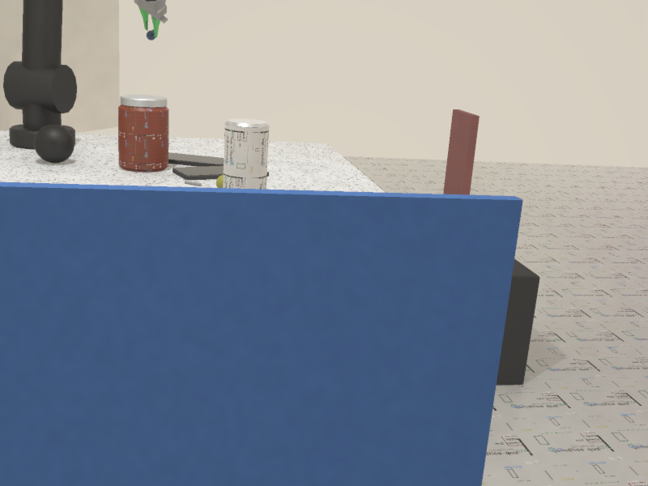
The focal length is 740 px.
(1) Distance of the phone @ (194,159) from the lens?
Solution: 1.40 m
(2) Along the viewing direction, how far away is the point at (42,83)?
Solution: 1.41 m
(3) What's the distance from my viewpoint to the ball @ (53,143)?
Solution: 1.28 m
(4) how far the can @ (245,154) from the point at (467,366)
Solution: 0.46 m
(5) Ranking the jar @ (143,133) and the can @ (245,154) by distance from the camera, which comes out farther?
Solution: the jar
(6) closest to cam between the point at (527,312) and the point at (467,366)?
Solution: the point at (467,366)
